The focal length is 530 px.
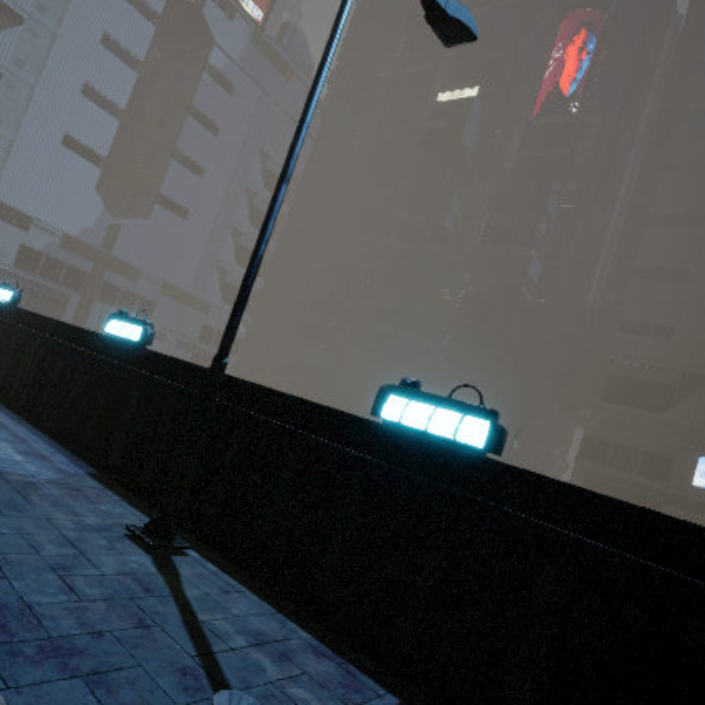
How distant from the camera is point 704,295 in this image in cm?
5643

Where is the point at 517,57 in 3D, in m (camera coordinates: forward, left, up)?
(77.08, -21.97, 40.52)

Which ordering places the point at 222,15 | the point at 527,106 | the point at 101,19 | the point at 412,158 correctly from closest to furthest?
1. the point at 101,19
2. the point at 222,15
3. the point at 527,106
4. the point at 412,158

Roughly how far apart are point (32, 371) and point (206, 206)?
64.5 metres

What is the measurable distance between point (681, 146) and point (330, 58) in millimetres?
68336

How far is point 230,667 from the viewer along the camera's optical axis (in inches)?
141

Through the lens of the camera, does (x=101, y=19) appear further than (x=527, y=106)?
No

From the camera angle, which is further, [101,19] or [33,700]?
[101,19]

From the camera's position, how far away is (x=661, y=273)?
5933 centimetres

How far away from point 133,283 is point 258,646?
6558 centimetres

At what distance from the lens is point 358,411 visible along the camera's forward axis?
73.2 meters

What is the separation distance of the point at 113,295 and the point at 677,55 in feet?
239

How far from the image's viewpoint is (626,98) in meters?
69.6

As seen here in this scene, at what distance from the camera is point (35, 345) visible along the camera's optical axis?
32.6 feet

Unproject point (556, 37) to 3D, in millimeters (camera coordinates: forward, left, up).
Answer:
(72529, -25539, 40318)

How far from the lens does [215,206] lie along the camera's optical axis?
232 ft

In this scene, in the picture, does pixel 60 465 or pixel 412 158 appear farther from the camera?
pixel 412 158

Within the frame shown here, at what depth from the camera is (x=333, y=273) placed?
78.7 m

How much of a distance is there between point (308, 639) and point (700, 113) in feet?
243

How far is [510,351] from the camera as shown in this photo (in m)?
64.3

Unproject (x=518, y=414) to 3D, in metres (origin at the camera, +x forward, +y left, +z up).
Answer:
(62.54, -18.37, -7.13)

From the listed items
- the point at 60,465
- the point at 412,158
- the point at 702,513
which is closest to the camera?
the point at 60,465

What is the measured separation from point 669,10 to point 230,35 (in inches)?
2260
